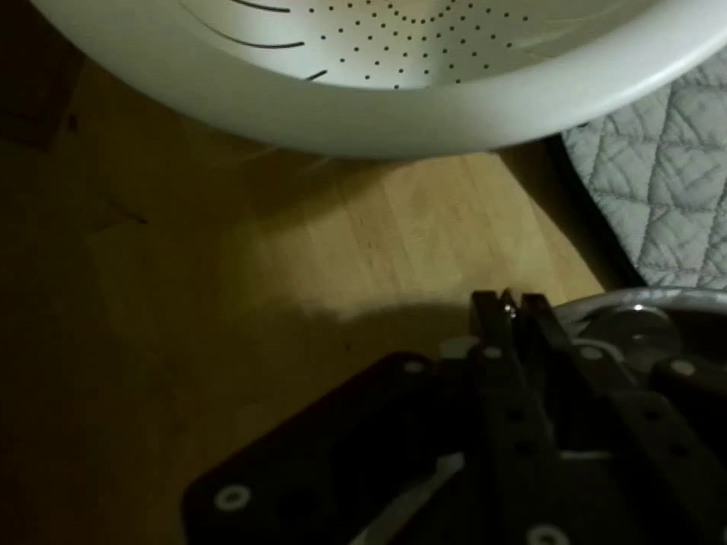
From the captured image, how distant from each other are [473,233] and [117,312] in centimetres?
20.0

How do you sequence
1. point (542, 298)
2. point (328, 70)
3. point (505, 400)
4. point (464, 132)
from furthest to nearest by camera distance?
point (328, 70)
point (542, 298)
point (464, 132)
point (505, 400)

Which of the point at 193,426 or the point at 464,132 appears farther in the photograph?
the point at 193,426

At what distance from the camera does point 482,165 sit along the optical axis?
0.296 m

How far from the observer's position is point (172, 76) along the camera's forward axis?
0.489 ft

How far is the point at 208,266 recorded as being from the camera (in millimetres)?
313

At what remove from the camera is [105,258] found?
1.055 ft

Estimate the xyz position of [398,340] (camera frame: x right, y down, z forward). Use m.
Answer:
(0.019, 0.036, 0.296)

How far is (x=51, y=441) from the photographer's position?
1.043ft

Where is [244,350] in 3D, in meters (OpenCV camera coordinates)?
(-0.064, 0.042, 0.306)

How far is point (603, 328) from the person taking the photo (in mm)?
181

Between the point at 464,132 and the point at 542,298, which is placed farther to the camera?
the point at 542,298

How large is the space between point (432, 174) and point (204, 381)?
167mm

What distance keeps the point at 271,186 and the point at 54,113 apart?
13.3 cm

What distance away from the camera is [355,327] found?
29.9 centimetres

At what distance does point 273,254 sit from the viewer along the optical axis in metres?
0.308

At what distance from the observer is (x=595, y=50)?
0.136m

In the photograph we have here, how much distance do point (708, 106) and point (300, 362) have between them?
0.248 meters

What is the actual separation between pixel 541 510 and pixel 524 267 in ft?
0.757

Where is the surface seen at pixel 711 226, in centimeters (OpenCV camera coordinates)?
(17.4, -2.3, 26.6)

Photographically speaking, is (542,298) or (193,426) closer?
(542,298)

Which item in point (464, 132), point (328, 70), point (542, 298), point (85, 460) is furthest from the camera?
point (85, 460)

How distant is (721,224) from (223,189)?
0.856 feet
